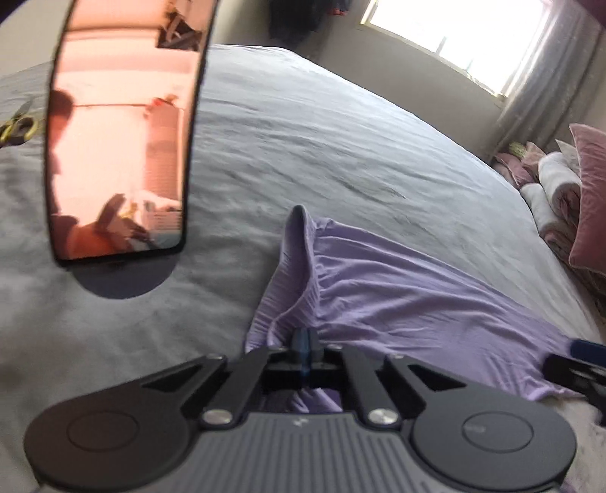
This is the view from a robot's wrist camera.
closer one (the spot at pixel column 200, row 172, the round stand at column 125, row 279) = round stand at column 125, row 279
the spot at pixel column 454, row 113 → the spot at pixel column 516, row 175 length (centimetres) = 83.3
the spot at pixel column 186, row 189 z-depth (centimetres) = 13.1
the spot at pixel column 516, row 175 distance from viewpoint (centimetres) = 134.6
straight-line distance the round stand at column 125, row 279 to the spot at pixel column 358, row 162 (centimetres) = 35.6
